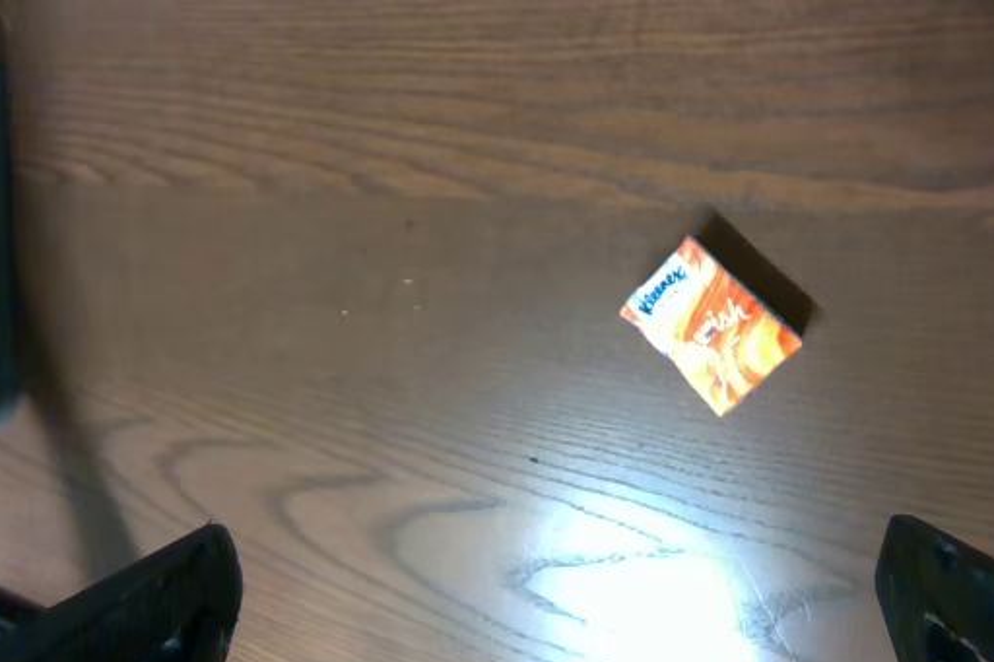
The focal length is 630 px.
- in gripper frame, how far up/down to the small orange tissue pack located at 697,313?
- 1.5 inches down
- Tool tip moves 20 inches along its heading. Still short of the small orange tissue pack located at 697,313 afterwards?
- no
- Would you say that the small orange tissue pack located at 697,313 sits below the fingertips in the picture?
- no
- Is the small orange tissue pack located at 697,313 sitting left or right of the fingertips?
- right
